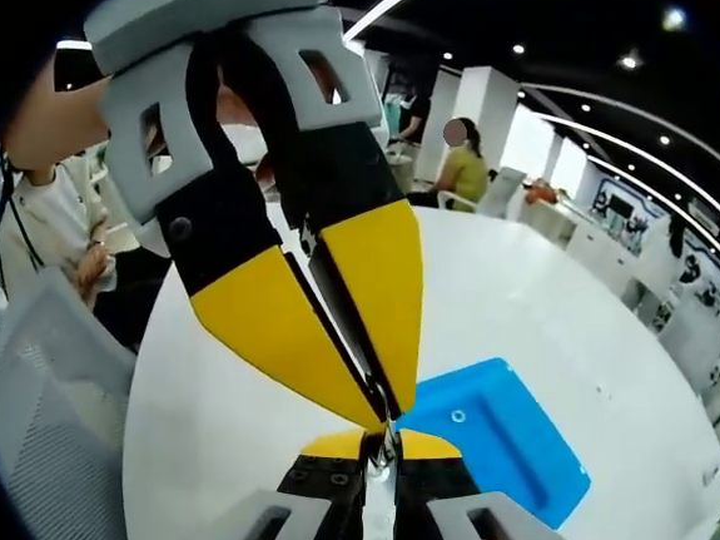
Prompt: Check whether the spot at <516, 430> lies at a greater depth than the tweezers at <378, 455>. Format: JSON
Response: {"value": true}

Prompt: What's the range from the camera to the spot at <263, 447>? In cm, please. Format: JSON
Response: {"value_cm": 17.1}

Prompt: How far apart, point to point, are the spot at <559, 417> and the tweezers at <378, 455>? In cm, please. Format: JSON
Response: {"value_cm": 28.9}

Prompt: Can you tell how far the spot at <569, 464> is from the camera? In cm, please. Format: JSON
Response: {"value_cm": 12.6}

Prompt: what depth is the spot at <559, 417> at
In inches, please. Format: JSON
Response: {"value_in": 8.4}

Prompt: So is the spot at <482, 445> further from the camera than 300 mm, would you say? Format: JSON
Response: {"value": false}

